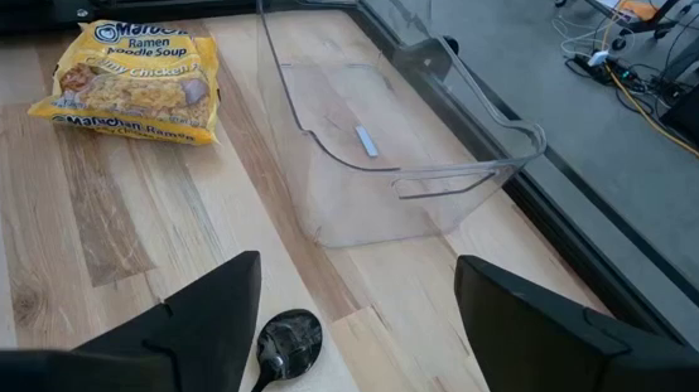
Pulling the yellow ramen packet at (135, 87) to centre it in the picture: is the leading edge its right or left side? Format: JSON
=> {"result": "right"}
Is there more horizontal room between the yellow ramen packet at (135, 87) and the left edge of the photo than between it and the right edge? Format: JSON
=> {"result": "no"}
